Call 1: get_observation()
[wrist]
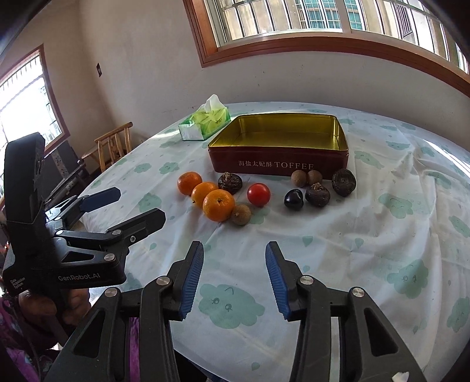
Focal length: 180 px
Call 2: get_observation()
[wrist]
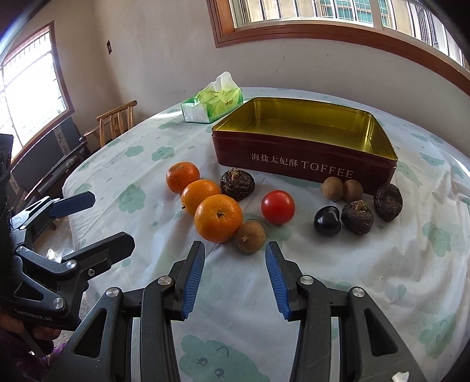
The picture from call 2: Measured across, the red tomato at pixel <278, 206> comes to 0.031 meters.
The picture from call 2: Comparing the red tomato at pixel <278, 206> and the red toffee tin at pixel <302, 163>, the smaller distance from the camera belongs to the red tomato.
